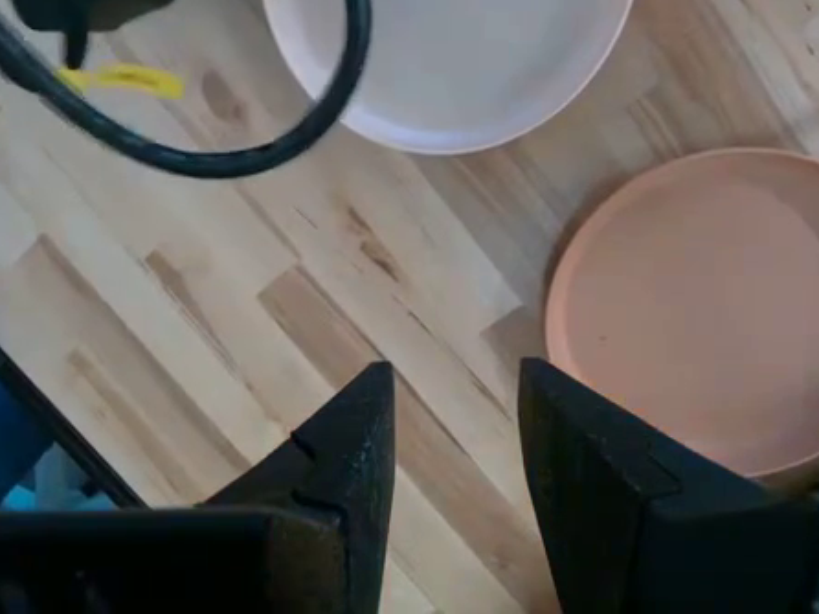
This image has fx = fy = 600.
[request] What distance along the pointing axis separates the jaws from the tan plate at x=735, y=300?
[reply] 21.4 cm.
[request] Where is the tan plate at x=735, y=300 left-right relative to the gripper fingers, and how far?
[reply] 17.5 cm right.
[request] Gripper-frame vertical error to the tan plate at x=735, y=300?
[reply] 7.0 cm down.
